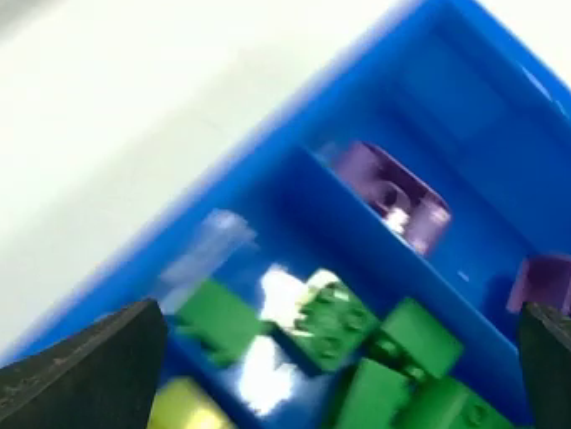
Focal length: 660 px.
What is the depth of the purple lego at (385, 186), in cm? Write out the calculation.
Actual size ≈ 5.7 cm
Endpoints: (347, 152), (441, 235)
Size in the image = sqrt((441 - 347)^2 + (235 - 152)^2) = 125 px
Depth = focal length * actual size / size in the image = 660 * 5.7 / 125 = 30.1 cm
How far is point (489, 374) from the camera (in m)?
0.271
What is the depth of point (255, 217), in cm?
28.7
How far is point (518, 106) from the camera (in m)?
0.274
